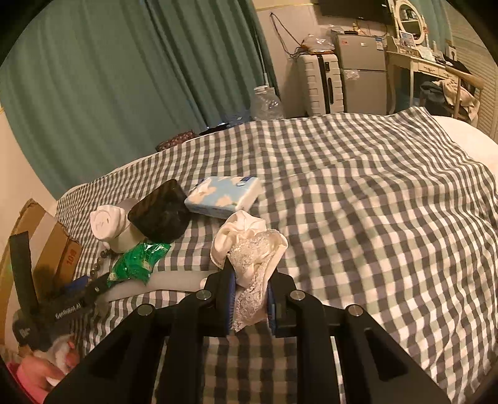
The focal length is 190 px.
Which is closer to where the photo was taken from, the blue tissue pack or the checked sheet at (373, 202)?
That's the checked sheet.

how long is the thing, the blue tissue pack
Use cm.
I'd put the blue tissue pack at 7.8 cm.

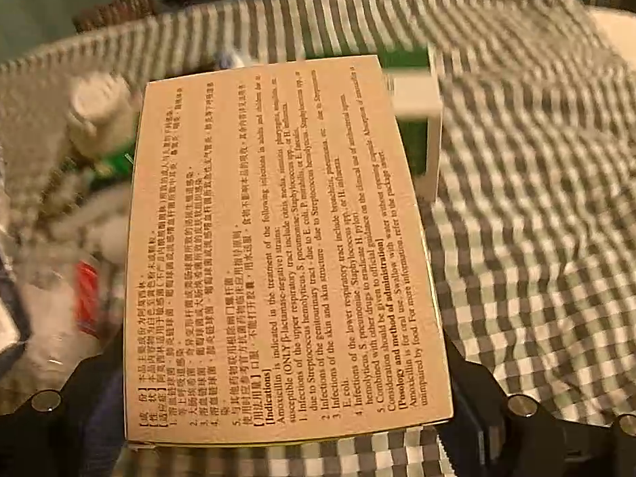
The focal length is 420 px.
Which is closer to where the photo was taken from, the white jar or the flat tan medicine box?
That's the flat tan medicine box.

